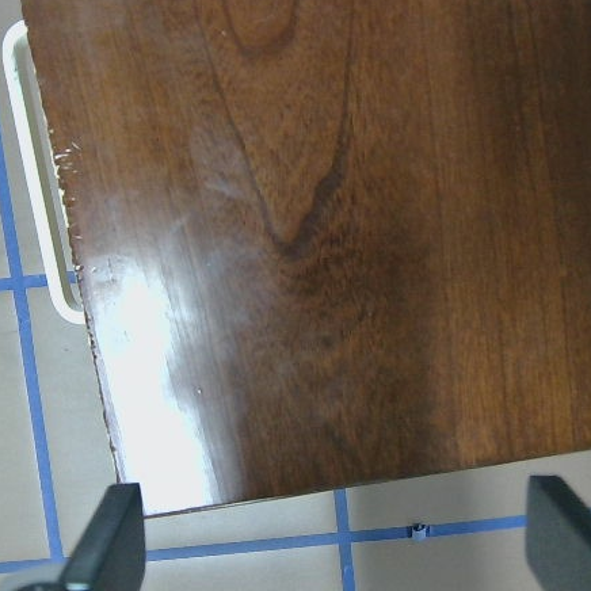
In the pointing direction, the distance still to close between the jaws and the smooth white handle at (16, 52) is 23 cm.
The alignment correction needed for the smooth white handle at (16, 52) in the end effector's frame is 17 cm left and 16 cm up.
